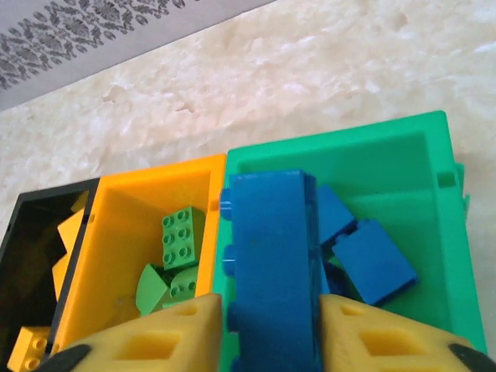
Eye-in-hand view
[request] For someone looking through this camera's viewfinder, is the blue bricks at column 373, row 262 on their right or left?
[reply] right
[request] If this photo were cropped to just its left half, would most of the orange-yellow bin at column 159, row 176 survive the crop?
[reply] yes
